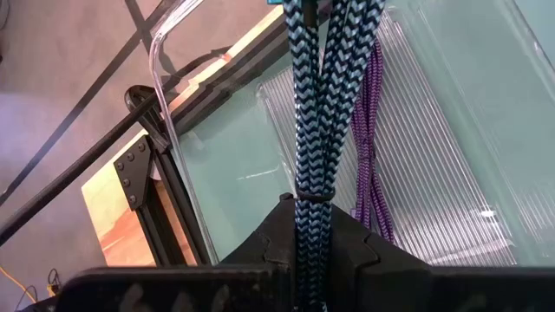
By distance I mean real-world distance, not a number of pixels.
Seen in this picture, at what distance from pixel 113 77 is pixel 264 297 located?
1909 millimetres

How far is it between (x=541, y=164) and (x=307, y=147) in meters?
0.183

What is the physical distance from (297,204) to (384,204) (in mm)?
151

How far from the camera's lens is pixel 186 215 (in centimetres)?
28.8

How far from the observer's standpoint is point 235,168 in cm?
26.9

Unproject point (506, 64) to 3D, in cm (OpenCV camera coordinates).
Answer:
(14.4, -6.0, 17.7)

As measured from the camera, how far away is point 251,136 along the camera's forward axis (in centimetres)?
26.1

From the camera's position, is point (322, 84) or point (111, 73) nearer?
point (322, 84)

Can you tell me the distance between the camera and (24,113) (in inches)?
83.21

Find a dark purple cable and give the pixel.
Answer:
(371, 148)

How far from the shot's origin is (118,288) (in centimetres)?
3.5

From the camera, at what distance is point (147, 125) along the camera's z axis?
281 mm

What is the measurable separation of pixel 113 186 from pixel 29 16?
2.592m

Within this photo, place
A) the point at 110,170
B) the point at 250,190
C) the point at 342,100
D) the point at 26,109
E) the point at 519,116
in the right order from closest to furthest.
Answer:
the point at 342,100
the point at 519,116
the point at 250,190
the point at 110,170
the point at 26,109

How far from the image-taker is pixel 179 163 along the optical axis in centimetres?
29.3

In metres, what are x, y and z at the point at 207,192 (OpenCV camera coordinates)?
(-0.073, 0.035, 0.284)

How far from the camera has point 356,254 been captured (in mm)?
63

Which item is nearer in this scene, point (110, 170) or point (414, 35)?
point (414, 35)
